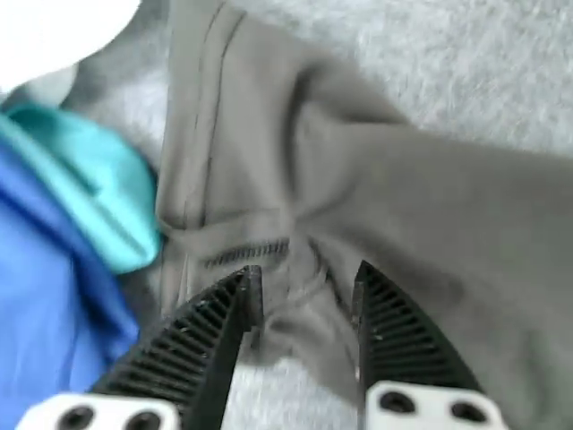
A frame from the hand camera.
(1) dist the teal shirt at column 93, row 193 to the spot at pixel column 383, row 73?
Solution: around 106 millimetres
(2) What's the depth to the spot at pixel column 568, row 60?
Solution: around 141 millimetres
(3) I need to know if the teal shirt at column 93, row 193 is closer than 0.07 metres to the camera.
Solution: no
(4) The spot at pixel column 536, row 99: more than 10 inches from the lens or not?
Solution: no
